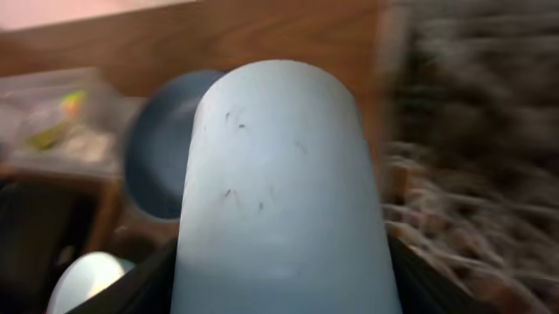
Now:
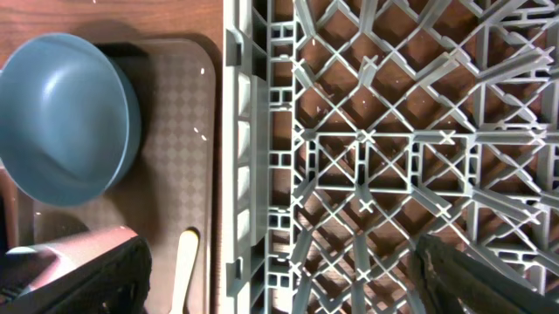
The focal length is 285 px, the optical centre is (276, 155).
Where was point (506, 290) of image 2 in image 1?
on the gripper
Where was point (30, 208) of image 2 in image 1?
[117, 222]
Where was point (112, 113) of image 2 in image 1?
hidden
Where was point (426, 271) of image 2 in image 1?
on the gripper
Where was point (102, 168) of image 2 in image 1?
hidden
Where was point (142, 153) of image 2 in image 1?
hidden
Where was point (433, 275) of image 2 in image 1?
on the gripper
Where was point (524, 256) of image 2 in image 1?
out of view
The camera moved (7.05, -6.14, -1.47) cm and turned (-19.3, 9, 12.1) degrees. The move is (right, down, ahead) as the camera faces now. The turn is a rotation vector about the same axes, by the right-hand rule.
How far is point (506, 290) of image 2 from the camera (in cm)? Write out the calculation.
Match in image 1: it moves with the camera, so can't triangulate
Estimated depth ≈ 6.1 cm
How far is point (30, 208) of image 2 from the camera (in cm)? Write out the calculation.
Match in image 1: (117, 222)
Lens distortion: small
Corrected for the turn = (117, 222) rotated by (19.3, -9, -12.1) degrees = (70, 166)
Parallax in y = 166 − 208 = -42 px
Pixels from centre = 166 − 155 = 11 px
Depth = (focal length × move down − pixels from centre × move ahead) / parallax = (285 × (-6.14) − 11 × (-1.47)) / (-42) = (-1749.9 − (-16.17)) / (-42) = -1733.73 / (-42) = 41.3 cm
